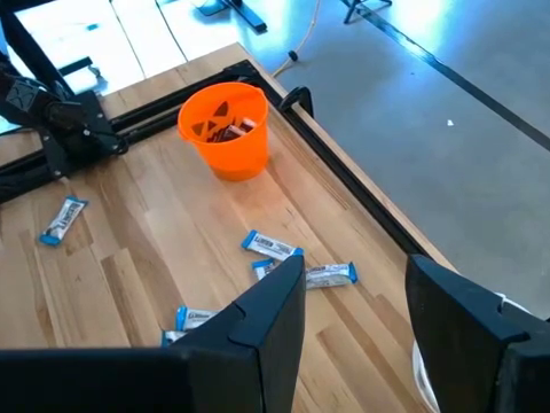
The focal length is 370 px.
Width across the orange plastic cup, please. Use centimetres.
Answer: About 14.1 cm across.
Distance of the orange plastic cup from the lens, in centimetres?
Answer: Maybe 67.4 cm.
